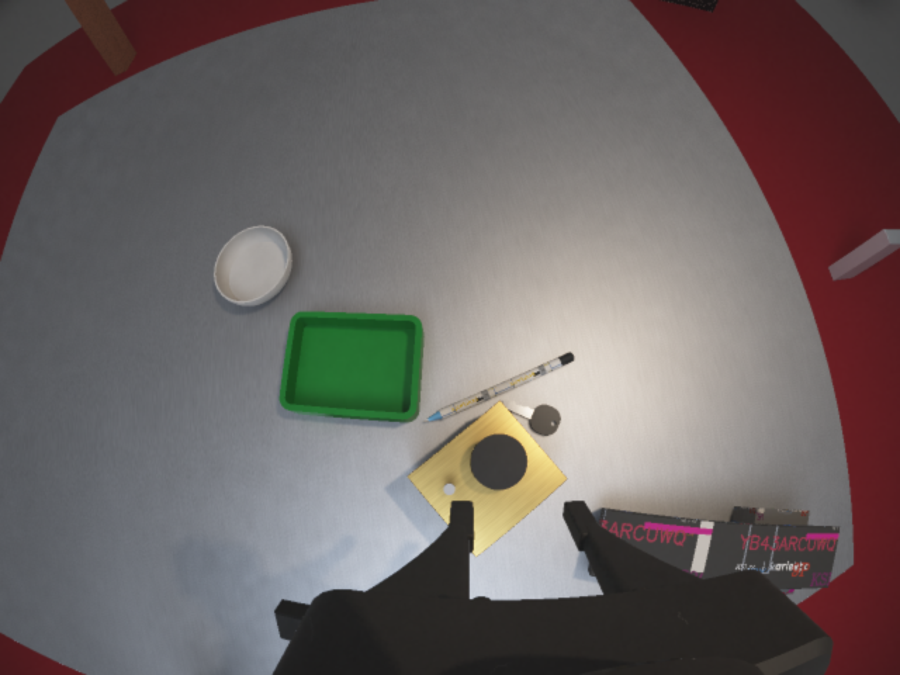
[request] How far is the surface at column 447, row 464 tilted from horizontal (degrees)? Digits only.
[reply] 0
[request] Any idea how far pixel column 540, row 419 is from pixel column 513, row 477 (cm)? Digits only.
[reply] 9
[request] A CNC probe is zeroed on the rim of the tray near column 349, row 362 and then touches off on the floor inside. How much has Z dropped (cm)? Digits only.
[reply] 2
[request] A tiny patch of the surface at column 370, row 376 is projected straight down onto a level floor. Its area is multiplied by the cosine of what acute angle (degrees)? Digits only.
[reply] 0
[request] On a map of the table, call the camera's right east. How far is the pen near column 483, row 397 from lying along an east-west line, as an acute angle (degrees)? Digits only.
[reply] 23
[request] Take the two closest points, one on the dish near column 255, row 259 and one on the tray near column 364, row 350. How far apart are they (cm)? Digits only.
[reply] 4
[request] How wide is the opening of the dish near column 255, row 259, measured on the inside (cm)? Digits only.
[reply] 8
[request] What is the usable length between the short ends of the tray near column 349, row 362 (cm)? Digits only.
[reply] 10
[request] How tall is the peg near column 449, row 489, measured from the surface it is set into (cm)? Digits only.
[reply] 1
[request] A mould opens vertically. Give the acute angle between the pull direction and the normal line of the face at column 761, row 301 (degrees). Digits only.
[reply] 0
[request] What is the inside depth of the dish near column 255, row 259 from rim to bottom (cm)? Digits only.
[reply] 2
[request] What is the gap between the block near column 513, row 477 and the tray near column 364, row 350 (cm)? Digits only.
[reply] 3
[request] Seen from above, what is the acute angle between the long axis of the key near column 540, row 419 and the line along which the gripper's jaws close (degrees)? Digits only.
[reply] 22
